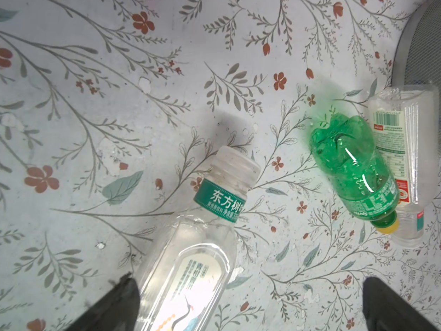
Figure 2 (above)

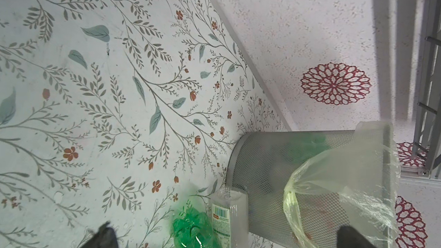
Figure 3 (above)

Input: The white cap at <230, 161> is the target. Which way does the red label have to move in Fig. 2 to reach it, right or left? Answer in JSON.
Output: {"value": "left"}
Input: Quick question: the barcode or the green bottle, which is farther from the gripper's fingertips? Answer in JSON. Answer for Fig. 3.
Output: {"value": "barcode"}
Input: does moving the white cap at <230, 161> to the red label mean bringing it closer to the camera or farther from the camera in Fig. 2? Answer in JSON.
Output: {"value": "farther"}
